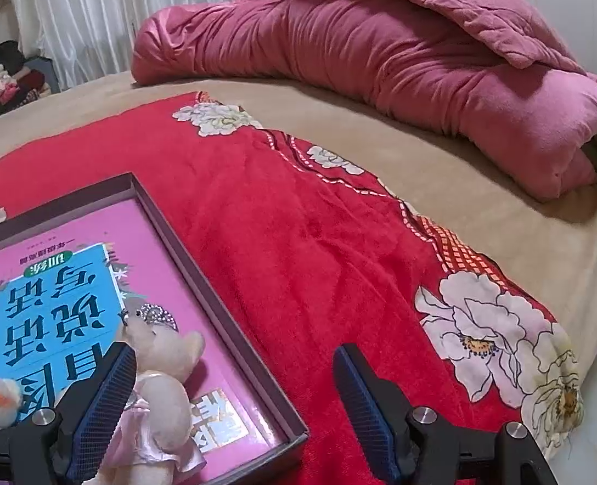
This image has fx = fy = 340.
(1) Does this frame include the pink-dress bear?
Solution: Yes
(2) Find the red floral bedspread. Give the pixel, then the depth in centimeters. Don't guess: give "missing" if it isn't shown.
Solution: (298,233), 26.0 cm
